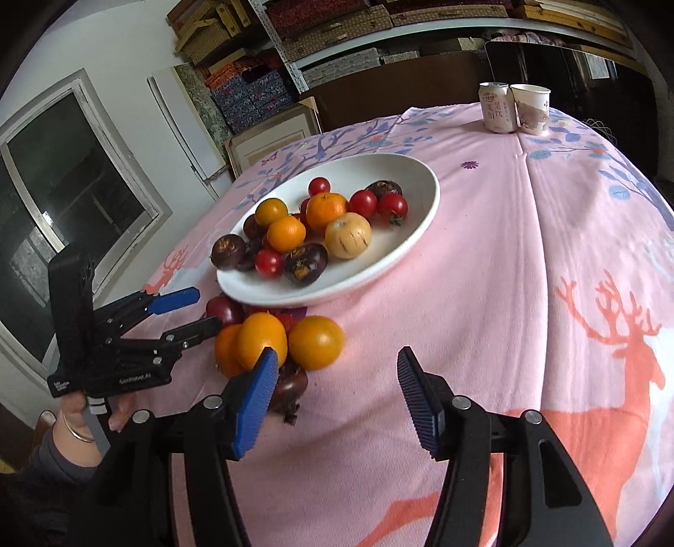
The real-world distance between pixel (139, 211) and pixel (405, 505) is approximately 1.587 m.
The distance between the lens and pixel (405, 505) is 0.095 m.
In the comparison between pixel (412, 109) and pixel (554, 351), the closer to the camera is pixel (554, 351).
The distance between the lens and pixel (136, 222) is 1.059 m.
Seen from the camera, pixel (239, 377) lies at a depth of 0.092 m.
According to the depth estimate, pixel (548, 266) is 0.150 m from the camera.
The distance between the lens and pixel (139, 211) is 1.072 m.
